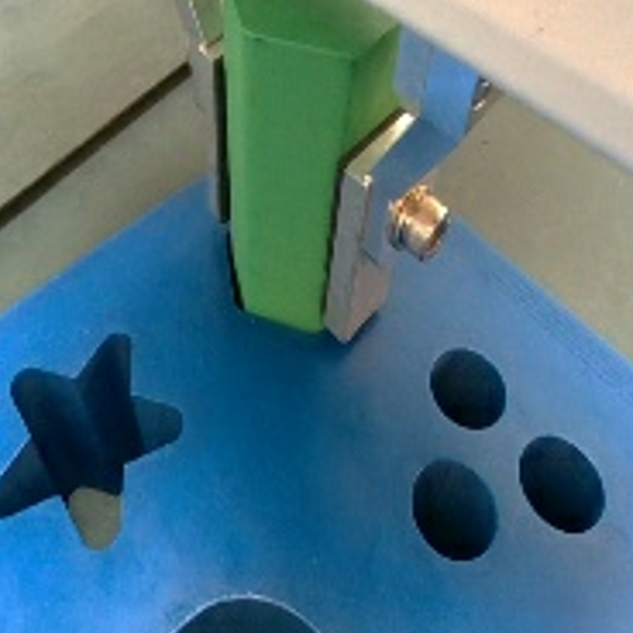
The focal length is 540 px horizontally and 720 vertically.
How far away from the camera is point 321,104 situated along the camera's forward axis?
11.4 cm

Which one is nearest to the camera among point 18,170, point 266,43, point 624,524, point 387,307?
point 266,43

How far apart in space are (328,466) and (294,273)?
3.8cm

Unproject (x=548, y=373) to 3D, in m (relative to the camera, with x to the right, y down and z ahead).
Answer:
(0.063, 0.012, 0.153)

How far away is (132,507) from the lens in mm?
123

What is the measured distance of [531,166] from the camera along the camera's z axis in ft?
0.879

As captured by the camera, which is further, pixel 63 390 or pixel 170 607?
pixel 63 390

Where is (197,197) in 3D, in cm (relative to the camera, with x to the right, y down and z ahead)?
(-3.8, -2.8, 17.0)

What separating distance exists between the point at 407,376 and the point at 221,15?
83 mm

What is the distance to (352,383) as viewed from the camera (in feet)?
0.479

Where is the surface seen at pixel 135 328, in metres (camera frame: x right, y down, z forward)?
(-0.052, 0.003, 0.150)

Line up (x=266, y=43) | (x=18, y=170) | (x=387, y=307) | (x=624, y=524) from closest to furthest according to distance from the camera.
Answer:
(x=266, y=43) < (x=624, y=524) < (x=387, y=307) < (x=18, y=170)

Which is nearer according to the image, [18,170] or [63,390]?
[63,390]

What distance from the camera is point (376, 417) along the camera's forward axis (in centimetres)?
14.1

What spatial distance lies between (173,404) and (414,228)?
0.069 m

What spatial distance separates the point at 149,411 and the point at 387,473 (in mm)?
63

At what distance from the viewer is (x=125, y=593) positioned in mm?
112

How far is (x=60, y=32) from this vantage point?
0.800 ft

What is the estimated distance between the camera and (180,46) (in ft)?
0.937

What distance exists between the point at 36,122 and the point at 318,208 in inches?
6.81

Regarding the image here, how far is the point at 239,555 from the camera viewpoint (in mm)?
119
